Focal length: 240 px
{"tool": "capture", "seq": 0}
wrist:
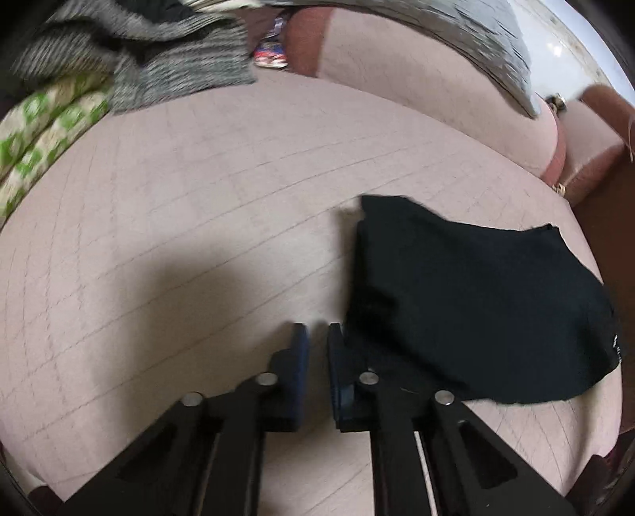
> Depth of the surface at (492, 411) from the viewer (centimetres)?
12.2 centimetres.
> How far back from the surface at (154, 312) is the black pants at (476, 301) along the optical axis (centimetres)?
3.8 centimetres.
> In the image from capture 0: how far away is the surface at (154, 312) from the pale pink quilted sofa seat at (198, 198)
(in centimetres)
9.4 centimetres.
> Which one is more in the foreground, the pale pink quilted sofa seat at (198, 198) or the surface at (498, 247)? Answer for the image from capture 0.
The pale pink quilted sofa seat at (198, 198).
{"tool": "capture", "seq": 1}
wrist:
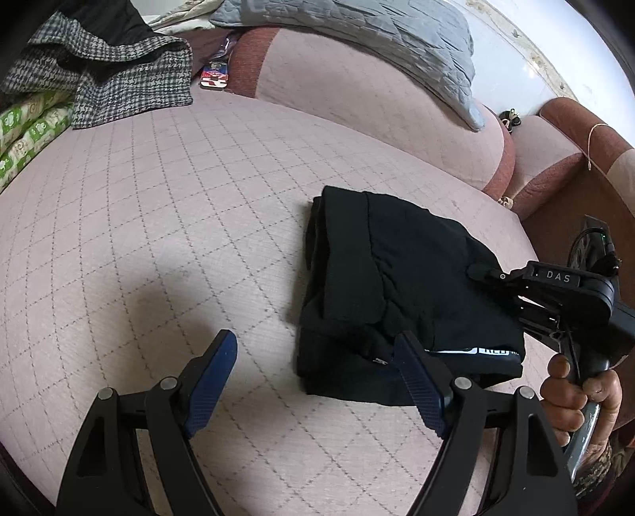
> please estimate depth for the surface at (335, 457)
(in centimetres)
12.6 centimetres.
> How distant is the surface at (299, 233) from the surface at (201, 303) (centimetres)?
11.2 centimetres.
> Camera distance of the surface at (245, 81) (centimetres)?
41.2 centimetres.
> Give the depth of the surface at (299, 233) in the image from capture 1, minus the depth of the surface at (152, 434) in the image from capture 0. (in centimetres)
18.4 centimetres.
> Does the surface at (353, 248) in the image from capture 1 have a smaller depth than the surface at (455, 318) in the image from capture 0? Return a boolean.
False
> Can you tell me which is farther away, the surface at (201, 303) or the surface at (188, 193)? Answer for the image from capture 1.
The surface at (188, 193).
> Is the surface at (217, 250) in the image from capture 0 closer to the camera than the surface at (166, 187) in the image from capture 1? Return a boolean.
True
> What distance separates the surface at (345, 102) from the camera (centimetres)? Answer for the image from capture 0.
31.7 centimetres.
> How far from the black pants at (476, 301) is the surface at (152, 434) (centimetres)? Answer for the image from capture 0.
20.5 centimetres.
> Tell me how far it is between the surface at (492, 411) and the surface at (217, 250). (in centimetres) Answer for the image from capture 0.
23.1 centimetres.
